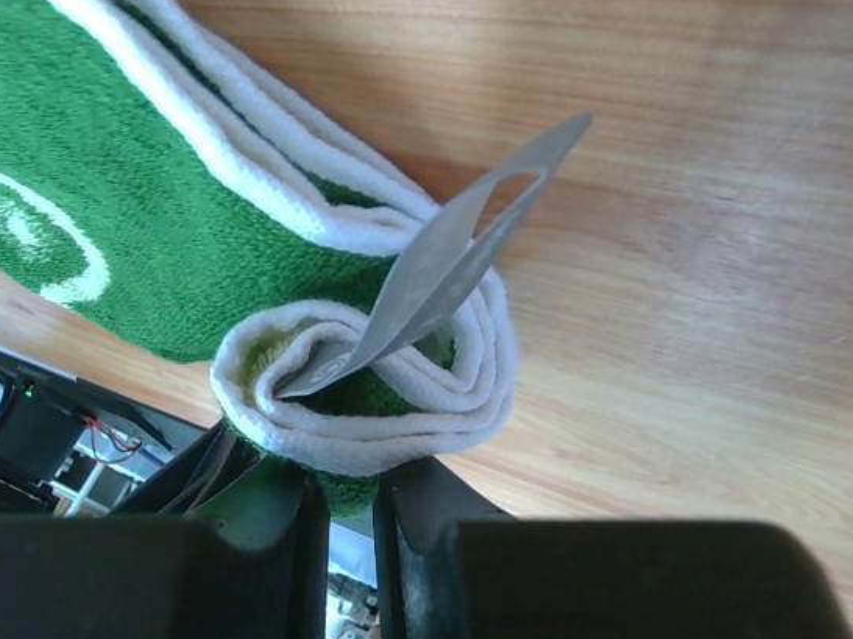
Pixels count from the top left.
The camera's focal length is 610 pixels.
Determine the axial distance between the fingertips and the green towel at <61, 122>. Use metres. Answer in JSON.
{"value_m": 0.017}
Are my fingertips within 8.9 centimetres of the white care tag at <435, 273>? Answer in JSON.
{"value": true}
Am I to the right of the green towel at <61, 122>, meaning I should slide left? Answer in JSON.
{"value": true}
